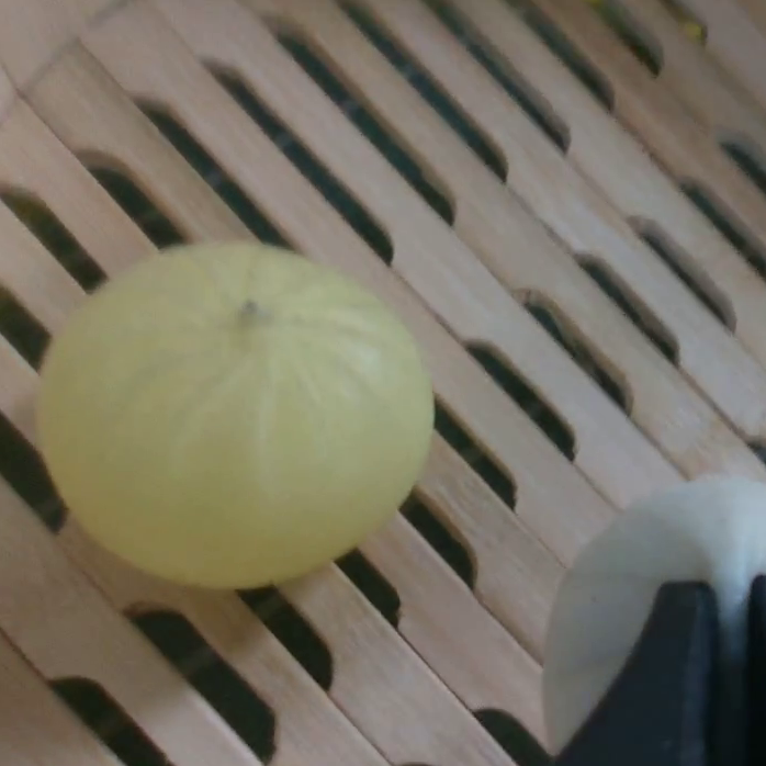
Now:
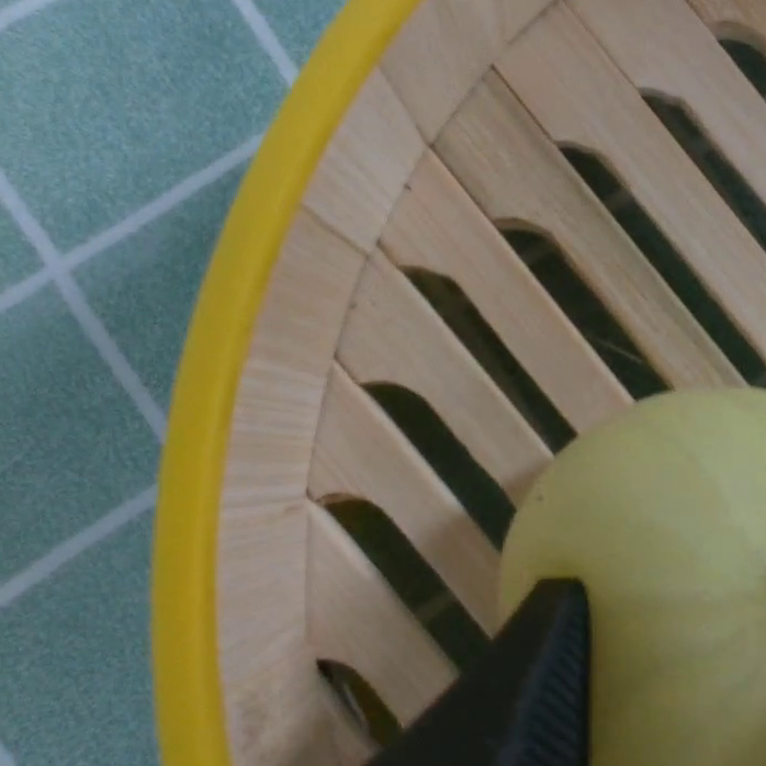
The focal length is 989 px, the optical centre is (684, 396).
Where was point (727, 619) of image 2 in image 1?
[195, 341]
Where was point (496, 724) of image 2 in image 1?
on the gripper
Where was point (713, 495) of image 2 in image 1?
[195, 267]
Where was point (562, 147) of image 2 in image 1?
[135, 100]
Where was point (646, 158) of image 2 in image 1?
[205, 109]
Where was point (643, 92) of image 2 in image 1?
[203, 63]
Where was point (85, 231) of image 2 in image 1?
out of view
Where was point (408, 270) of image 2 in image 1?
out of view
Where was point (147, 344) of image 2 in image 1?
out of view
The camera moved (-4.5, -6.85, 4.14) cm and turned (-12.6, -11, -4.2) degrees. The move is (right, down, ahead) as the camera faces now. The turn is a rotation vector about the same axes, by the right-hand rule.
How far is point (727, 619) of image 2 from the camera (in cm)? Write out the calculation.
Same point in image 1: (195, 341)
Lens distortion: small
With the camera's turn undone = (195, 341) rotated by (12.6, 11, 4.2) degrees = (412, 100)
Shift in y = 100 - 619 = -519 px
Pixels from centre = 100 - 396 = -296 px
Depth = (focal length * move down - pixels from centre * move ahead) / shift = (989 * (-6.85) - (-296) * 4.14) / (-519) = (-6774.65 - (-1225.44)) / (-519) = -5549.21 / (-519) = 10.7 cm
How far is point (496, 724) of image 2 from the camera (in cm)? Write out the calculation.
Same point in image 1: it moves with the camera, so can't triangulate
Depth ~ 8.2 cm
